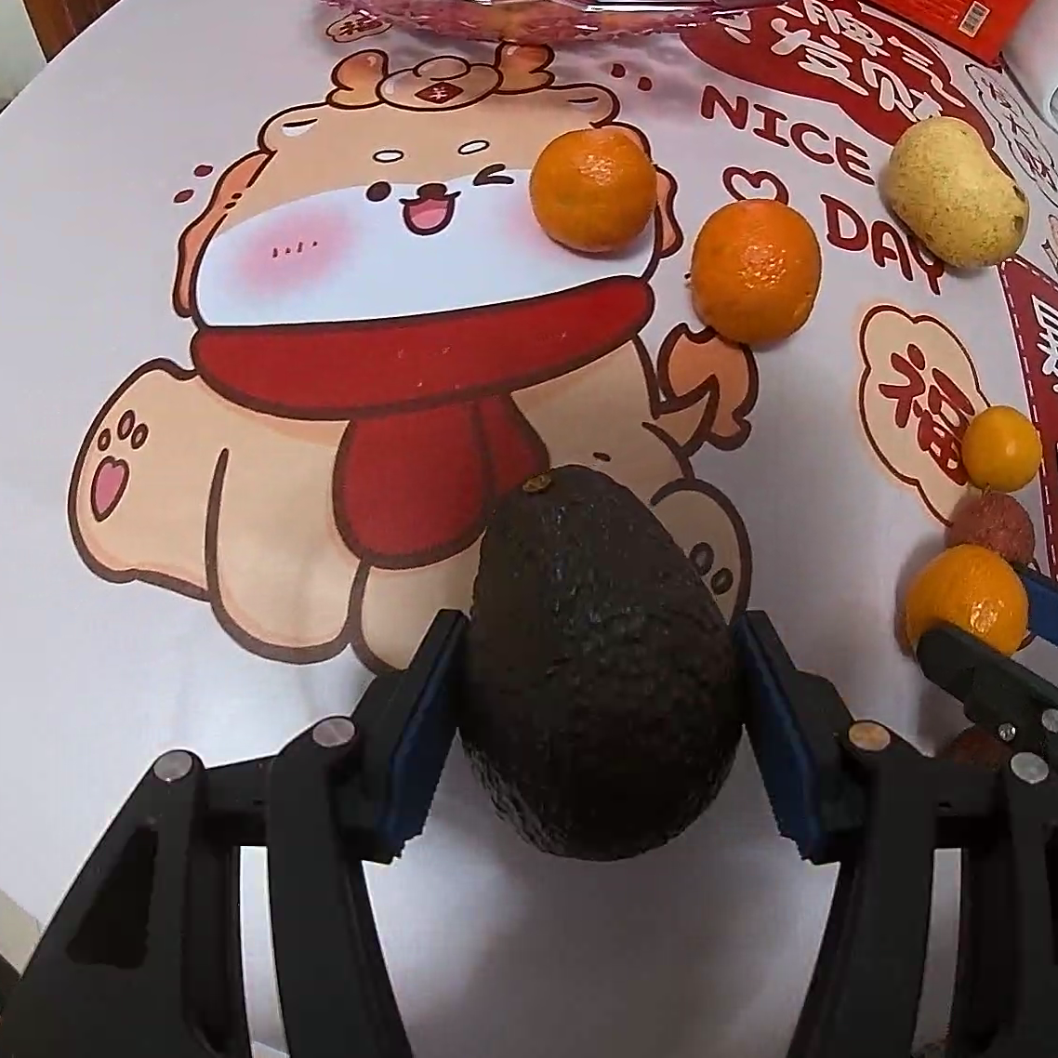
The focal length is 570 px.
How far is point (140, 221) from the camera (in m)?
0.151
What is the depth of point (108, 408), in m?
0.132
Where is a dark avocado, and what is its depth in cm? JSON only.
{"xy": [598, 668], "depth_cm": 8.8}
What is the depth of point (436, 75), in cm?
19.7
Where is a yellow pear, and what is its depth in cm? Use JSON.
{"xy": [956, 191], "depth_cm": 17.9}
